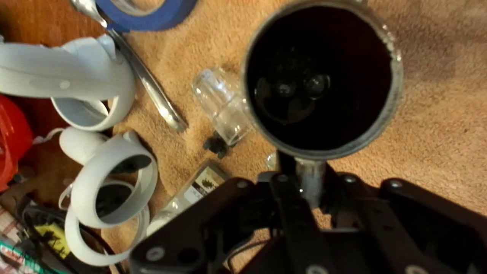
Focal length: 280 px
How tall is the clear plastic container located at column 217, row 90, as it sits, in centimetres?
3.8
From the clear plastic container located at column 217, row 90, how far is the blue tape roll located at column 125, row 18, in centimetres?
10.6
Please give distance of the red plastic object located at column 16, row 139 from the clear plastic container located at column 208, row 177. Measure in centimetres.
24.6
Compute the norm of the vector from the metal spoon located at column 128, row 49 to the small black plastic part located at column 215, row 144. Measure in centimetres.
13.4
